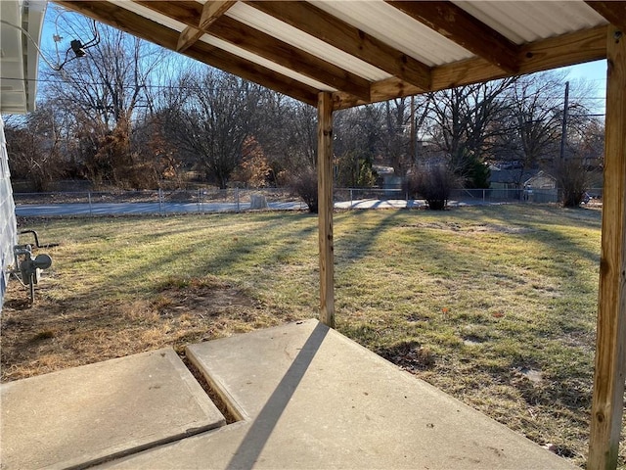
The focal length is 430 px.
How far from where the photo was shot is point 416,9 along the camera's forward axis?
5.99 ft

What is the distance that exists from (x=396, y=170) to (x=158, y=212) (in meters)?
17.3

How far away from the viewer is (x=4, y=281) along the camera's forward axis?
4.71 metres

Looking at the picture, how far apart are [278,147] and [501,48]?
23.8 m

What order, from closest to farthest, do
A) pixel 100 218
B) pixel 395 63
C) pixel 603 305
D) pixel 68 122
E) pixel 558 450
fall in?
1. pixel 603 305
2. pixel 558 450
3. pixel 395 63
4. pixel 100 218
5. pixel 68 122

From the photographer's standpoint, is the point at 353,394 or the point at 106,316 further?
the point at 106,316

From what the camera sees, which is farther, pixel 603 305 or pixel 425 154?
pixel 425 154

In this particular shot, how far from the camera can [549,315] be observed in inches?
160

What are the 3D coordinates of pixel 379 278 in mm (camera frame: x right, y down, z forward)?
(839, 553, 5504)

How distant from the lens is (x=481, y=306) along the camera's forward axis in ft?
14.3

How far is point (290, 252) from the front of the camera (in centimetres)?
716

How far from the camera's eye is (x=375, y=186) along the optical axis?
24234 millimetres

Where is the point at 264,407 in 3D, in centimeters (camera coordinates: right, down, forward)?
(-27, 96, 241)

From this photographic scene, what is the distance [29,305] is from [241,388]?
3.06 meters

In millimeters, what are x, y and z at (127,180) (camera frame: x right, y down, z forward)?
(-9003, -2637, 21047)

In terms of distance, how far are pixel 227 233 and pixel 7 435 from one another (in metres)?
7.09

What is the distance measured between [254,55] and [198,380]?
87.4 inches

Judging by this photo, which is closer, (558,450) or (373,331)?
(558,450)

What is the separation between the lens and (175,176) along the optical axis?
861 inches

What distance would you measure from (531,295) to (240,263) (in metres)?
3.82

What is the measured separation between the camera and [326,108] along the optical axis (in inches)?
135

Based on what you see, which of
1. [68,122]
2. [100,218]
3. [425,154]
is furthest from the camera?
[425,154]

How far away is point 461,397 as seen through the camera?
2.66m
